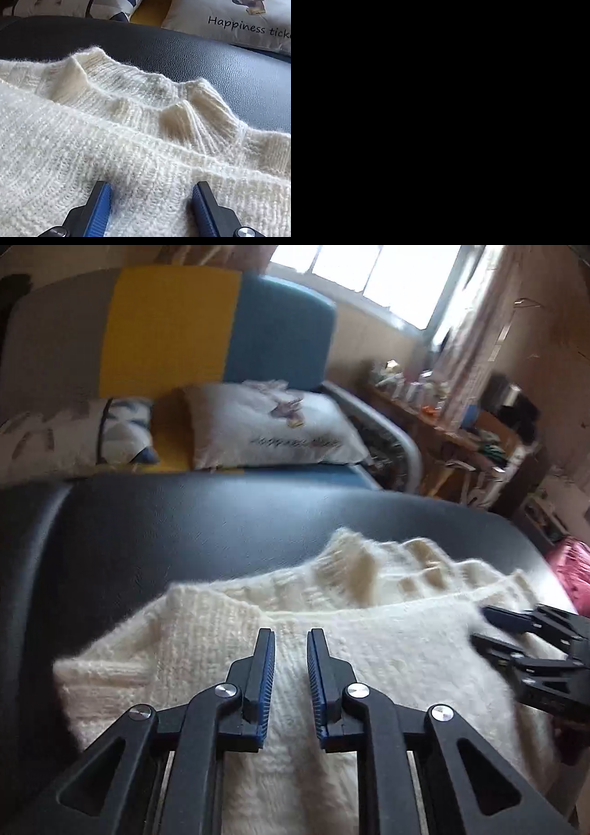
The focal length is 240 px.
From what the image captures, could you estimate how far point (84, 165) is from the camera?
0.397 feet

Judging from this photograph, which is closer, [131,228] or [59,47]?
[131,228]

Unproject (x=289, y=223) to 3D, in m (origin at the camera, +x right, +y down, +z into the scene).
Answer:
(0.073, 0.053, 0.096)

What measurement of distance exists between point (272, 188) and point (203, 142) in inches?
2.22

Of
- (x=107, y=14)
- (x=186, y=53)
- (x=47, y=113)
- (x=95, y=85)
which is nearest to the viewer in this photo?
(x=47, y=113)

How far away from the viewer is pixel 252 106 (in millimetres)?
200

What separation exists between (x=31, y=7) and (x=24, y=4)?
0.143ft

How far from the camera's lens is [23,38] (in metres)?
0.302

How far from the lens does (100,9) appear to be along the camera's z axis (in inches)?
25.58

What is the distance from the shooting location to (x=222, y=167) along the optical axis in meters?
0.130

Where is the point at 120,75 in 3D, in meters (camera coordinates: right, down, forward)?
(-0.022, -0.040, 0.212)

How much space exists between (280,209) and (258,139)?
0.203 feet

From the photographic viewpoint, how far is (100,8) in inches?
25.58

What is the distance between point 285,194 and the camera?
110 mm

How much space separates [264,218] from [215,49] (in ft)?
0.690

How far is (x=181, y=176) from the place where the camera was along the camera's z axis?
12.0 cm

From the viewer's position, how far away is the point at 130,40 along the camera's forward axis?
27.6 cm

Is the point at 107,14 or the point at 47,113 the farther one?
the point at 107,14

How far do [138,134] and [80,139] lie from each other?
0.124ft

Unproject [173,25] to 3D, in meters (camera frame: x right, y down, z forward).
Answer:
(0.081, -0.268, 0.646)

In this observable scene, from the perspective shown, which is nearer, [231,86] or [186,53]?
[231,86]

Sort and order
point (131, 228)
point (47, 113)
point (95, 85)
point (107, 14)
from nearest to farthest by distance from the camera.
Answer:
1. point (131, 228)
2. point (47, 113)
3. point (95, 85)
4. point (107, 14)

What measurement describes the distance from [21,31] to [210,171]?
0.349 m
